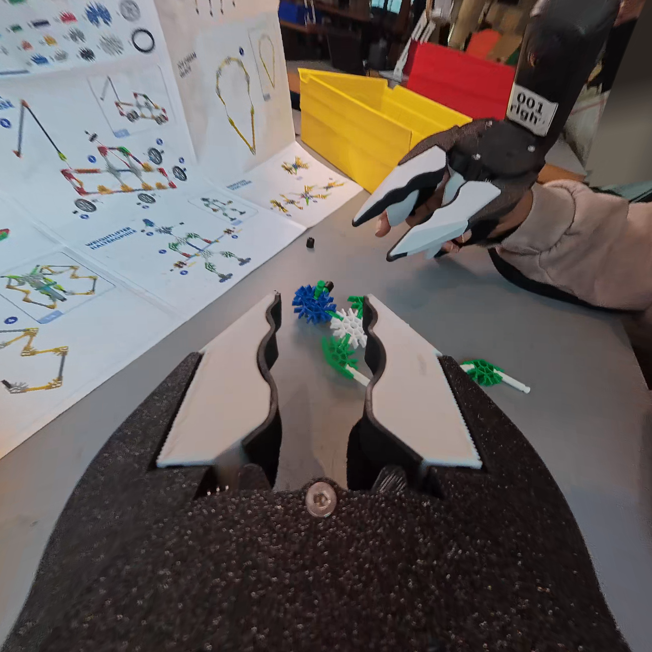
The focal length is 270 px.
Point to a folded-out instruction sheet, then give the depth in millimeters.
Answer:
(106, 211), 287 millimeters

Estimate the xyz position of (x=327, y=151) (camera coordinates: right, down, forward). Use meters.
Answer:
(0.003, -0.312, 0.490)

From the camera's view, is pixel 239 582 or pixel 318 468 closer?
pixel 239 582

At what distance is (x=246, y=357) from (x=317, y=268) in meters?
0.219

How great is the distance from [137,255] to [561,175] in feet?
2.407

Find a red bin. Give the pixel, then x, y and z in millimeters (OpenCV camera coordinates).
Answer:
(458, 81), at (291, -535, 598)

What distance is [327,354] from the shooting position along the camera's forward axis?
0.680 ft

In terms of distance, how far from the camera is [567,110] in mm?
206

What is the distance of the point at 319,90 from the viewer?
0.443 m

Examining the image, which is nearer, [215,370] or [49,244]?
[215,370]

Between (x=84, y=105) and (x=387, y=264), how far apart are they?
0.330 metres

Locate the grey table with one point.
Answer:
[458, 317]

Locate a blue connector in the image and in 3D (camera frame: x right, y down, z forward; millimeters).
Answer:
(312, 307), at (-11, -16, 230)

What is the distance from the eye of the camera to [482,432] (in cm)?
6.9

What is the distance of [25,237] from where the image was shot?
0.242 metres

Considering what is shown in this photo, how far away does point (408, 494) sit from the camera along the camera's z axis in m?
0.054

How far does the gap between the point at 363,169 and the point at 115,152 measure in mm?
324

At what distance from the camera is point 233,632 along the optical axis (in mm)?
38

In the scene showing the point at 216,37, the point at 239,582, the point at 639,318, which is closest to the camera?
the point at 239,582

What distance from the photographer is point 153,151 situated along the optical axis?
1.026 ft

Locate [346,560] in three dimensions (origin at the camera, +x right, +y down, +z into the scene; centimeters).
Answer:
(0.3, 3.8, 4.4)
